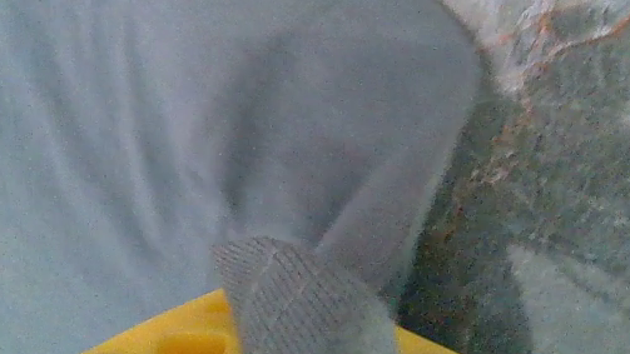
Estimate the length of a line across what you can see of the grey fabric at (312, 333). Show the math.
True span ≈ 2.1 cm
Endpoints: (242, 347), (389, 319)
Span in the image = √((389 − 242)² + (347 − 319)²) = 150 px
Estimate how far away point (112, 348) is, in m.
0.068
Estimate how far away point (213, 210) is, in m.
0.194
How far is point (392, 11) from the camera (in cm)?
14.9
